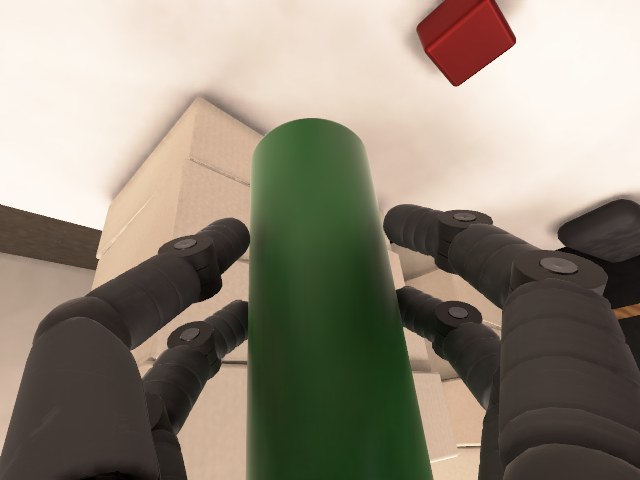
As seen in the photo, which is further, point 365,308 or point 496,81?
point 496,81

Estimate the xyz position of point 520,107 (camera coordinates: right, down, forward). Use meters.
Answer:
(0.359, -0.238, 0.607)

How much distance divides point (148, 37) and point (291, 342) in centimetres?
50.5

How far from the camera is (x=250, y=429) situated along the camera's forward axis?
0.105 metres

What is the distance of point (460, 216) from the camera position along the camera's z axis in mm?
106

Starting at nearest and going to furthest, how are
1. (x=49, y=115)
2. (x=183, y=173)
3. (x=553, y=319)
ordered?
(x=553, y=319) → (x=183, y=173) → (x=49, y=115)

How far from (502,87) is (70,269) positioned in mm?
3176

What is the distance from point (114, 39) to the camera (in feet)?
1.464

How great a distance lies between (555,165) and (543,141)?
0.110 metres

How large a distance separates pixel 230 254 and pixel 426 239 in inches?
2.55

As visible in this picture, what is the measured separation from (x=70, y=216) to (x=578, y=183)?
1.212m

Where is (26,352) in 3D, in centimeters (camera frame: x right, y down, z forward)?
(-201.4, 77.2, 232.5)

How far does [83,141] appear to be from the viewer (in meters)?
0.589

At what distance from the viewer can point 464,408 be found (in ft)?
2.373

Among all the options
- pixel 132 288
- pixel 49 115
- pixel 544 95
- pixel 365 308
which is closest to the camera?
pixel 132 288

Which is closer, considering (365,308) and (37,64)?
(365,308)

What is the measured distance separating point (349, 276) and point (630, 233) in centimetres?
117.1

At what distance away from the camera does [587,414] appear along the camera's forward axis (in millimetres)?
43

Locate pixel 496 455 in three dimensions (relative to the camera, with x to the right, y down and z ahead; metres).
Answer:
(0.040, 0.049, 0.077)

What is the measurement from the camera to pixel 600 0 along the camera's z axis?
45.6 cm

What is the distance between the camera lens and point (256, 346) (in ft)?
0.371

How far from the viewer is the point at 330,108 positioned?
0.573 metres

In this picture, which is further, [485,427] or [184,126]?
[184,126]
